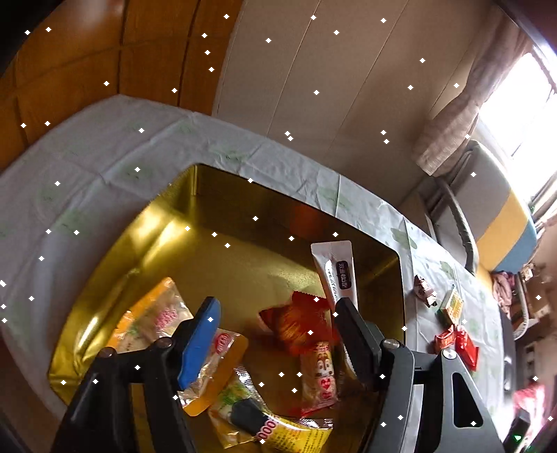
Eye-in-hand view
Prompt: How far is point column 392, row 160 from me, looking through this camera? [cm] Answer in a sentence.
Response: I'd say 108.2 centimeters.

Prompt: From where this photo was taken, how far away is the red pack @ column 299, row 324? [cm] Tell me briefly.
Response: Approximately 18.1 centimeters.

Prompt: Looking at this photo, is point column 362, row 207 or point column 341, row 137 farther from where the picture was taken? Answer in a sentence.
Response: It would be point column 341, row 137.

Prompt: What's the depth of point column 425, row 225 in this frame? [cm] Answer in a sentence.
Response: It's about 91.0 centimeters away.

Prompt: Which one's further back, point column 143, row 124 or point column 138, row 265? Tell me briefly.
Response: Looks like point column 143, row 124.

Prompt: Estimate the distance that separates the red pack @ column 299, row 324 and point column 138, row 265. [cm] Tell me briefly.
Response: Approximately 17.1 centimeters.

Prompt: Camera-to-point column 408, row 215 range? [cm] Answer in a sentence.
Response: The camera is 110.9 centimeters from point column 408, row 215.

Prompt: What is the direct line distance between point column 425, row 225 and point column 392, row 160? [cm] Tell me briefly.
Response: About 44.9 centimeters apart.

